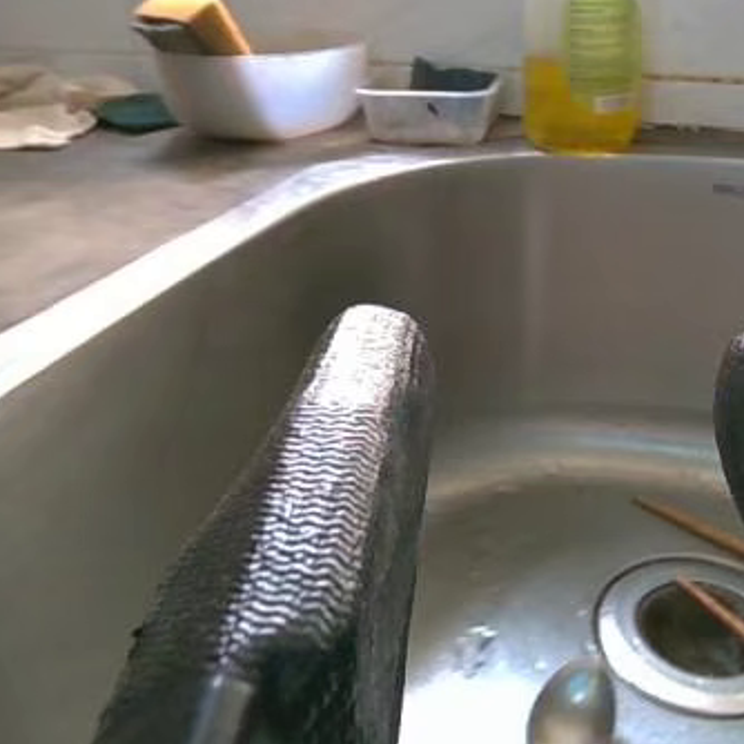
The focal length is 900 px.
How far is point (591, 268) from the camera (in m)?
0.534
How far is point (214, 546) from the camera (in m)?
0.062
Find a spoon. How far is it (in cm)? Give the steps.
Pixel: (571, 718)
Endpoints: (526, 727), (613, 727)
Size in the image = 613 - 526 = 87 px
Physical size: about 3.6 cm
Depth = focal length * physical size / size in the image = 900 * 3.6 / 87 = 37.2 cm
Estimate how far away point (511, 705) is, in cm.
40.1
